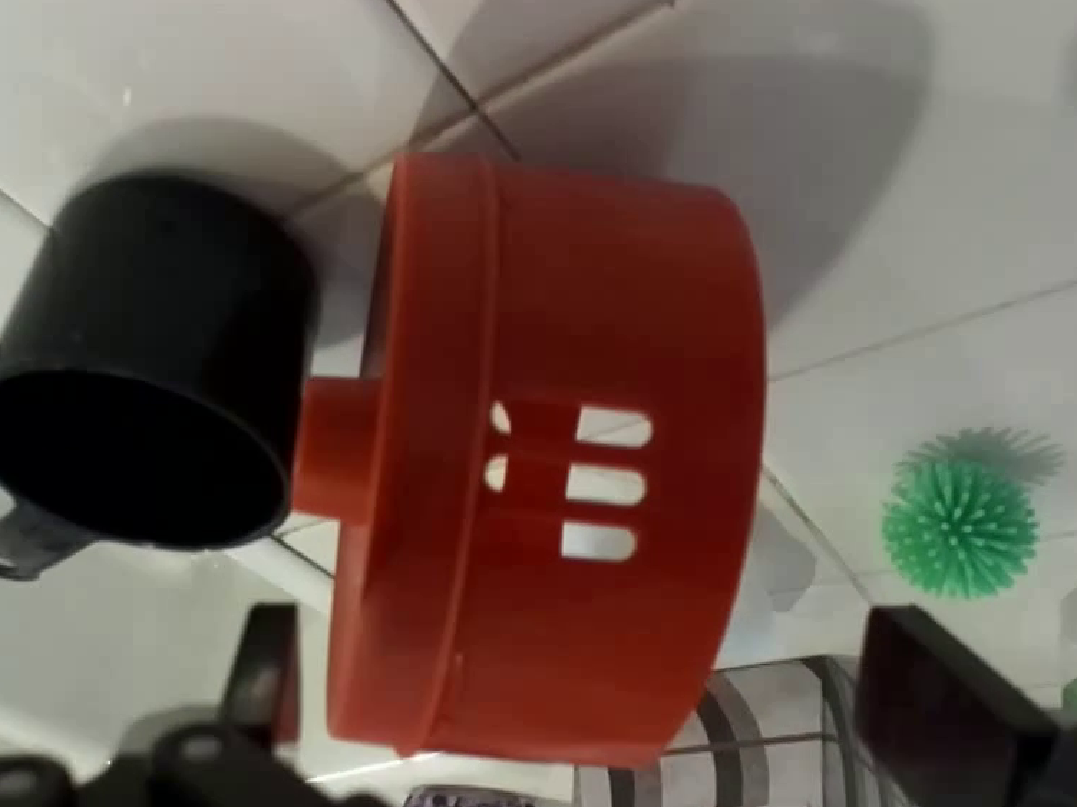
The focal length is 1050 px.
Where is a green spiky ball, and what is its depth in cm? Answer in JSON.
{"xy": [955, 512], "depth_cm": 28.7}
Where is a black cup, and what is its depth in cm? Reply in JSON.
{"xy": [128, 412], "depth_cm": 26.9}
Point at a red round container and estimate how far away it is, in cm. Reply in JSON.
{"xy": [567, 294], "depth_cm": 17.2}
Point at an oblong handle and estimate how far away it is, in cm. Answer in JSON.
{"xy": [32, 541], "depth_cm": 28.7}
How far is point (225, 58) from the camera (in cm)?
22.0
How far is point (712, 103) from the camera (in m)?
0.214
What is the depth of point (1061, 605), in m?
0.352
